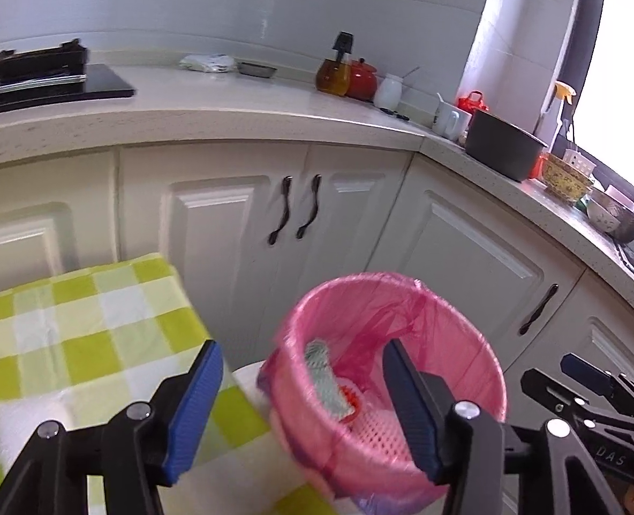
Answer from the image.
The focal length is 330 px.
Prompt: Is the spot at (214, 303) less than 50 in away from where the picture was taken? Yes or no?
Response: Yes

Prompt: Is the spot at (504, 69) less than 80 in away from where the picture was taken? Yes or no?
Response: Yes

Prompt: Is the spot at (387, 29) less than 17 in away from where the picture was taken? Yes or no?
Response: No

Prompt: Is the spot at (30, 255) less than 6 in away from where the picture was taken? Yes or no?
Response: No

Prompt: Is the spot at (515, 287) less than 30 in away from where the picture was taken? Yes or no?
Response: Yes

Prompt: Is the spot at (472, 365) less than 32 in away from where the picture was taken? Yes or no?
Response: Yes

